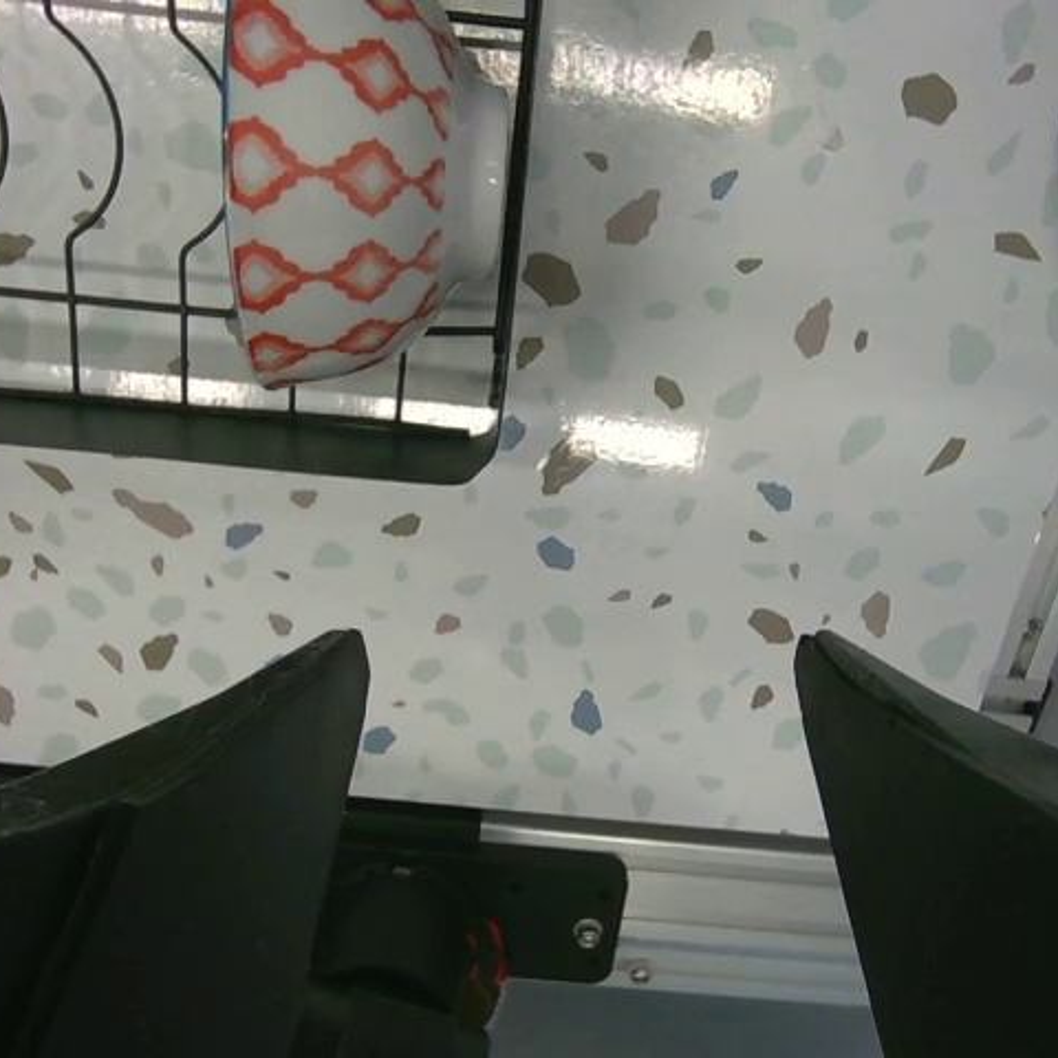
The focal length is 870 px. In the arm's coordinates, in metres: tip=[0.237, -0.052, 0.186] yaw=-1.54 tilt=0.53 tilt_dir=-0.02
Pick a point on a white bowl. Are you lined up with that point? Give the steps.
White bowl: at (364, 131)
Spot straight below the gripper: (570, 423)
Gap right in the image ≈ -0.043 m
Gap up in the image ≈ 0.087 m
Image right, in the arm's axes = (cos(yaw), sin(yaw)) = (cos(-1.54), sin(-1.54)) = (0.031, -1.000)
Image up, in the arm's axes = (-sin(yaw), cos(yaw)) = (1.000, 0.031)
Move = gap right × image right + gap up × image up = -0.043 × (0.031, -1.000) + 0.087 × (1.000, 0.031) = (0.086, 0.046) m
New position = tip + move = (0.237, -0.052) + (0.086, 0.046) = (0.323, -0.006) m
Length of the move = √(0.086² + 0.046²) = 0.098 m
Lined up (within 0.02 m)? 0.098 ≥ 0.02, so no
